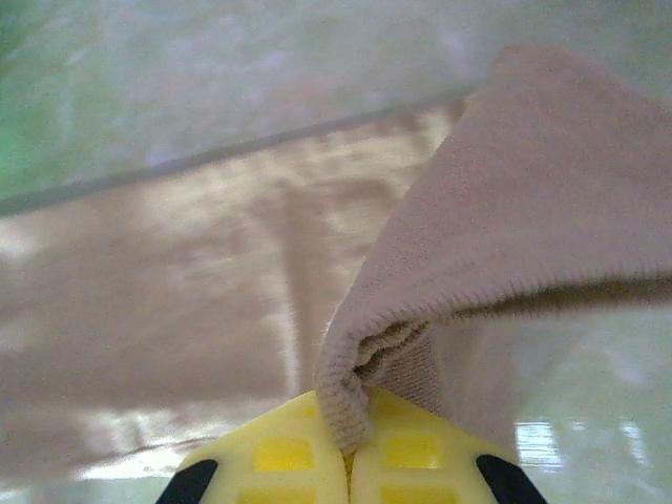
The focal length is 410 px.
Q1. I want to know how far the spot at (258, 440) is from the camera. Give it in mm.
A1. 71 mm

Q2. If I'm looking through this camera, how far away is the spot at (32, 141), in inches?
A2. 13.9 in

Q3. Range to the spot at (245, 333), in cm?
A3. 30.1 cm

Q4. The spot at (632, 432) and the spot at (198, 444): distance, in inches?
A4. 11.6 in

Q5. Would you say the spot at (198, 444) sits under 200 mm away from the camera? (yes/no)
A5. no

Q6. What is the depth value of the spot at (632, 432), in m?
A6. 0.231 m

